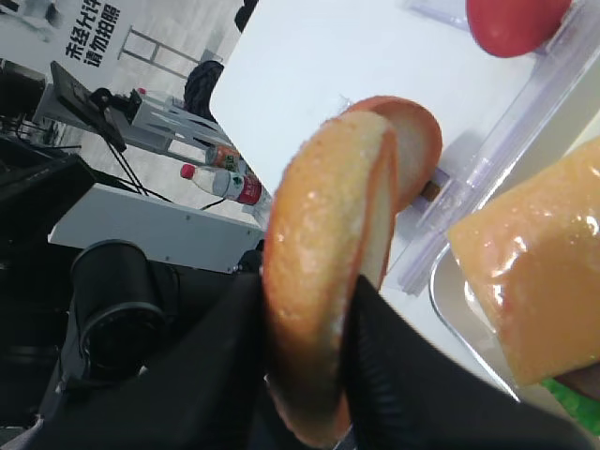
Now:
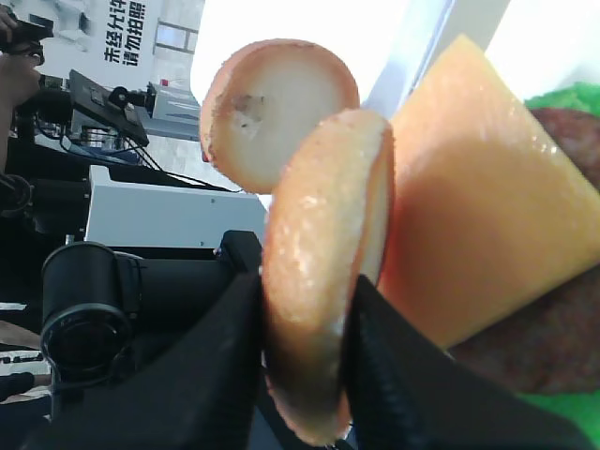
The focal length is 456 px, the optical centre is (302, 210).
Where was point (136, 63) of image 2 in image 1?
[98, 64]
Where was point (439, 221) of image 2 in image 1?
[570, 271]
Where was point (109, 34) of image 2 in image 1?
[75, 30]
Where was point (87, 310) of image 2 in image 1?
[133, 308]
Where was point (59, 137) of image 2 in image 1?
[16, 124]
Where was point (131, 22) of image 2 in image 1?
[102, 23]
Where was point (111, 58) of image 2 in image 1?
[72, 54]
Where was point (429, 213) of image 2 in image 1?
[560, 264]
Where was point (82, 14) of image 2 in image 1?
[51, 5]
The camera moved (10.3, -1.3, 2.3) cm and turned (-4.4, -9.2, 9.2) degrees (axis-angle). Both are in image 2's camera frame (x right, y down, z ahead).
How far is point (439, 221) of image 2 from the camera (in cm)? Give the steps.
In image 1: (570, 271)
Lens distortion: small
Corrected for the turn = (570, 271) rotated by (4.4, 9.2, -9.2) degrees = (683, 186)
Parallax in x = 683 − 439 = 244 px
Pixels from centre = 683 − 302 = 381 px
Depth = (focal length × move right − pixels from centre × move ahead) / parallax = (456 × 10.3 − 381 × 2.3) / 244 = (4696.8 − 876.3) / 244 = 3820.5 / 244 = 15.7 cm
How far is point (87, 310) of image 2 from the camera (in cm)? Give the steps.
In image 1: (133, 308)
Lens distortion: small
Corrected for the turn = (133, 308) rotated by (4.4, 9.2, -9.2) degrees = (228, 287)
Parallax in x = 228 − 87 = 141 px
Pixels from centre = 228 − 302 = -74 px
Depth = (focal length × move right − pixels from centre × move ahead) / parallax = (456 × 10.3 − (-74) × 2.3) / 141 = (4696.8 − (-170.2)) / 141 = 4867 / 141 = 34.5 cm
